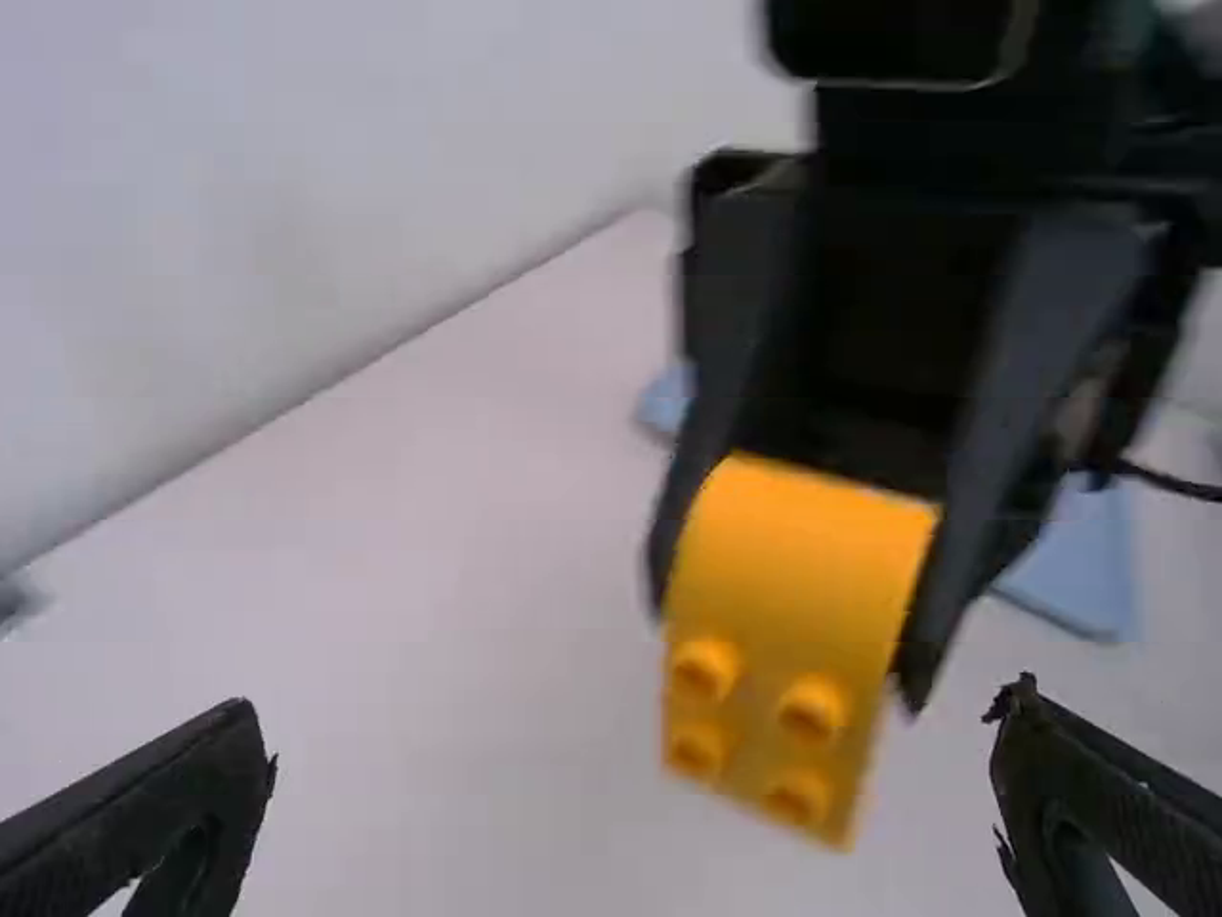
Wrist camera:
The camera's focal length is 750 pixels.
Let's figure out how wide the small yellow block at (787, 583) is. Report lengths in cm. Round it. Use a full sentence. The width across the small yellow block at (787, 583) works out to 3 cm.
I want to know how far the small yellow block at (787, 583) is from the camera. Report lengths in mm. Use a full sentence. Looking through the camera, the small yellow block at (787, 583) is about 97 mm away.
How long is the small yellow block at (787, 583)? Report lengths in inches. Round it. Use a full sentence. The estimate for the length of the small yellow block at (787, 583) is 2 in.
